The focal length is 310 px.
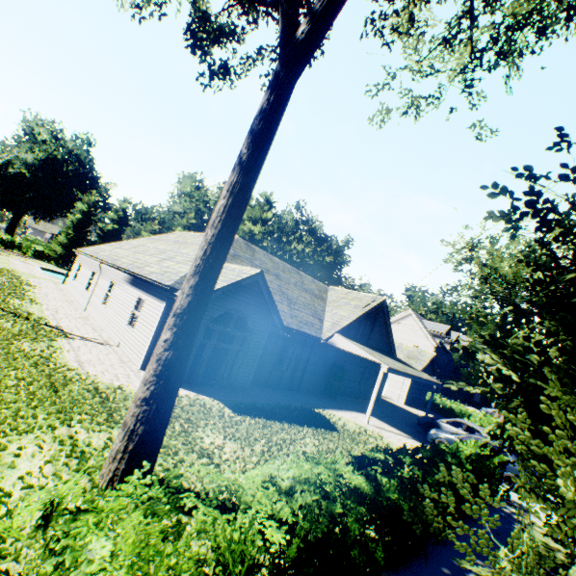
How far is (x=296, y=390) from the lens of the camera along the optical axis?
18400 mm

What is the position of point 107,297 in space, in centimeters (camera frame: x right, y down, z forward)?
(-1053, 56, 1828)

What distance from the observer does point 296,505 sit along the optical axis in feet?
11.8

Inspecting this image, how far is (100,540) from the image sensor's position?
221cm

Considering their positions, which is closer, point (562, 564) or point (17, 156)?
point (562, 564)

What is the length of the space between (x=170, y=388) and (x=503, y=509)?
40.5 feet

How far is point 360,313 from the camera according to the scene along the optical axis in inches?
828

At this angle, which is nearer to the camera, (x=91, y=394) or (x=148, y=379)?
(x=148, y=379)

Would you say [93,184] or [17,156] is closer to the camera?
[17,156]

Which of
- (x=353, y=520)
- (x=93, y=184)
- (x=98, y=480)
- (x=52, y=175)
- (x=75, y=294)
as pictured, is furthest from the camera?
(x=93, y=184)

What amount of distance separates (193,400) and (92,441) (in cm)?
446

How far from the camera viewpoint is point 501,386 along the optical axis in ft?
13.7

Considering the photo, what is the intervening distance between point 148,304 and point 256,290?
470 cm

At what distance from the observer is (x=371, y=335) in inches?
911

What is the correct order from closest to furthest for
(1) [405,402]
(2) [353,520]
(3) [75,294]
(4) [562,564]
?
(2) [353,520] < (4) [562,564] < (3) [75,294] < (1) [405,402]

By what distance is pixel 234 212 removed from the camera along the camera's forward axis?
18.8ft

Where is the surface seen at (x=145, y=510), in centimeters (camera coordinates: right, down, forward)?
(-133, 210, 287)

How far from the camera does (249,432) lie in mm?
9521

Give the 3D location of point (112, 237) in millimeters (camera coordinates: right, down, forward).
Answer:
(-27649, -7903, 49523)

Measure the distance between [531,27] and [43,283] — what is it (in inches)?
1282

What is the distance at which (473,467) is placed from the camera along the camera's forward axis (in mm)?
3577

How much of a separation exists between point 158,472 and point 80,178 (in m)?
68.3

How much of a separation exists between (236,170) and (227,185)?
32 centimetres
